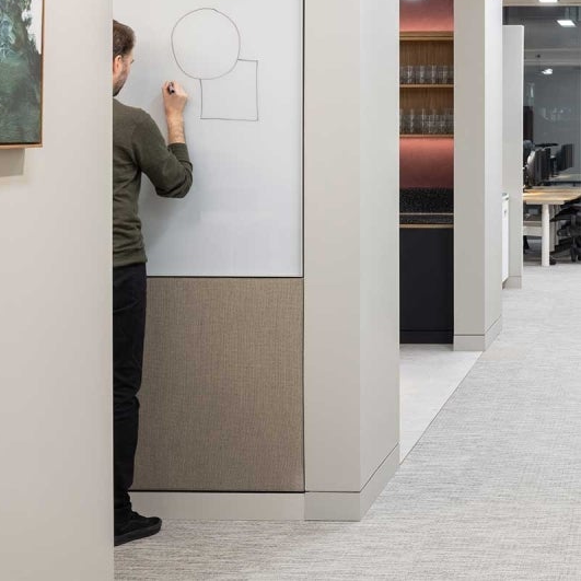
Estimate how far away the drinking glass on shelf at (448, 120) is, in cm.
1089.8
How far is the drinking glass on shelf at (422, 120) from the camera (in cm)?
1094.5
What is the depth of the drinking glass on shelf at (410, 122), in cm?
1098.4
